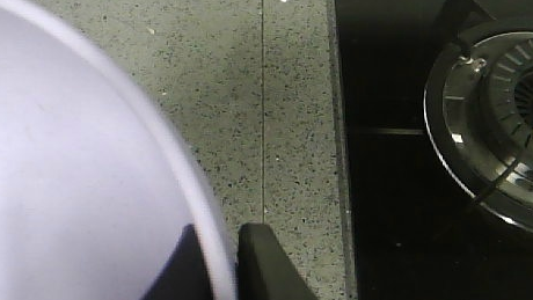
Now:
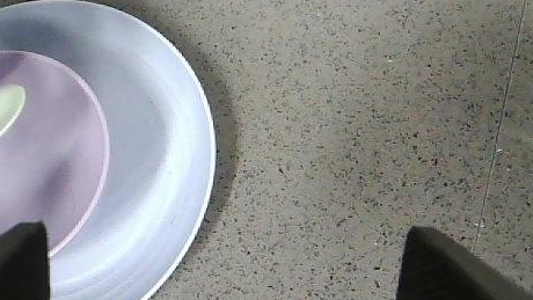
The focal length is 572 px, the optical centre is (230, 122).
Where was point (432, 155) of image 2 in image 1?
[214, 164]
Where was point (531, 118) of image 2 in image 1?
[286, 113]
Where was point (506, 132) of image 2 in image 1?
[269, 129]
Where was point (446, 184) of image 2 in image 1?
[230, 185]
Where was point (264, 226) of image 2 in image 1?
hidden
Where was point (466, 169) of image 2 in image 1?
[244, 168]
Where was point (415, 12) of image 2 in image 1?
[177, 48]
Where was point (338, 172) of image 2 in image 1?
hidden
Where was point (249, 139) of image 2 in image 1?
hidden
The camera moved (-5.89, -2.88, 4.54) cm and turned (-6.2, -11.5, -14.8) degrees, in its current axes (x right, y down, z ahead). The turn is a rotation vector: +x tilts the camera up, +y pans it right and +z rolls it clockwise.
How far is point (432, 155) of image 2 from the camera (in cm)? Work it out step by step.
Same point in image 1: (214, 164)
Lens distortion: small
Without the rotation = (214, 164) rotated by (6.2, 11.5, 14.8) degrees = (326, 112)
Parallax in x = 326 - 432 = -106 px
Pixels from centre = 326 - 230 = 96 px
Depth = (focal length * move right - pixels from centre * move ahead) / parallax = (572 * (-5.89) - 96 * 4.54) / (-106) = (-3369.08 - 435.84) / (-106) = -3804.92 / (-106) = 35.9 cm
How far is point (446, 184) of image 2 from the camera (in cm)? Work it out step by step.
Same point in image 1: (230, 185)
Lens distortion: small
Without the rotation = (230, 185) rotated by (6.2, 11.5, 14.8) degrees = (336, 137)
Parallax in x = 336 - 446 = -110 px
Pixels from centre = 336 - 230 = 106 px
Depth = (focal length * move right - pixels from centre * move ahead) / parallax = (572 * (-5.89) - 106 * 4.54) / (-110) = (-3369.08 - 481.24) / (-110) = -3850.32 / (-110) = 35.0 cm
